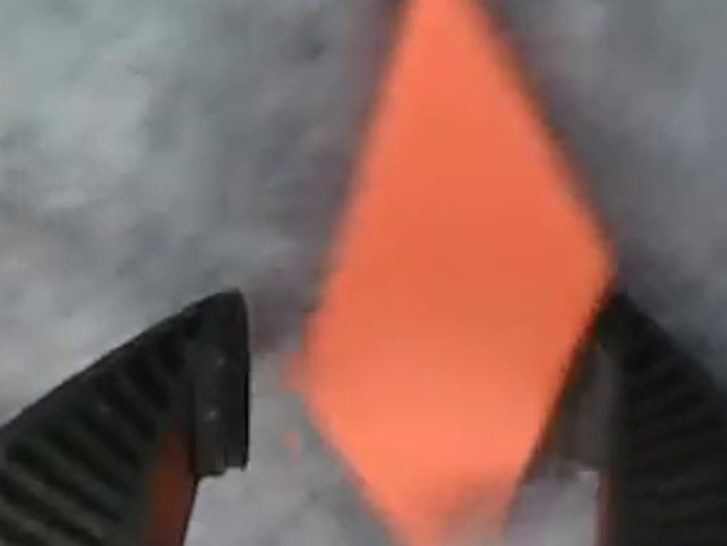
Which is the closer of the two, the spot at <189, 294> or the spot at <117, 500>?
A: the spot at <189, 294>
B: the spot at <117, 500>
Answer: B
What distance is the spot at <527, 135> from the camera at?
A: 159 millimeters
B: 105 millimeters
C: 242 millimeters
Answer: B
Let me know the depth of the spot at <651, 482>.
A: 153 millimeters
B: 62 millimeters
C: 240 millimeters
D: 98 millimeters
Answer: D
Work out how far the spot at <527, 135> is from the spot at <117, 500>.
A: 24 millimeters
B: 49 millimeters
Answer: B
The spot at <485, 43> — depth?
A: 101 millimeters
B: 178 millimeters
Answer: A
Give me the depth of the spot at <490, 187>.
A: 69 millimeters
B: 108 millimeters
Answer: B
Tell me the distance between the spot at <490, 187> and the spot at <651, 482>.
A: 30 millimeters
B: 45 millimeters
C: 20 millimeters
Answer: A
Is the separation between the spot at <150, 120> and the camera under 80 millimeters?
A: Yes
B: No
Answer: B
